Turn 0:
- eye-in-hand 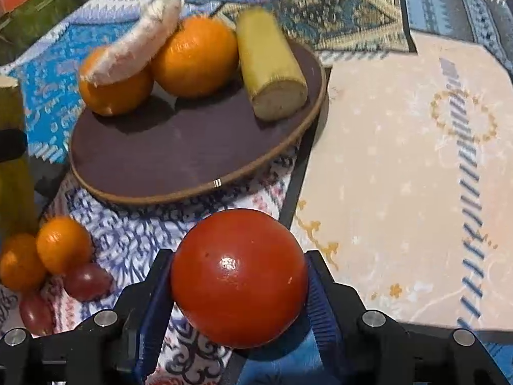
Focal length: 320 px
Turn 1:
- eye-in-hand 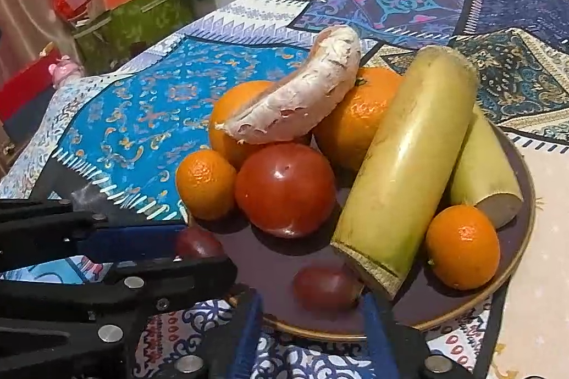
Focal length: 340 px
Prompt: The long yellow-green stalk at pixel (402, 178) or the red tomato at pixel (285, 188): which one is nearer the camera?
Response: long yellow-green stalk

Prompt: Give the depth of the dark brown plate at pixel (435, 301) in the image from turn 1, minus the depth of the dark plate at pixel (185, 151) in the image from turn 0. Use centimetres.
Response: -7.1

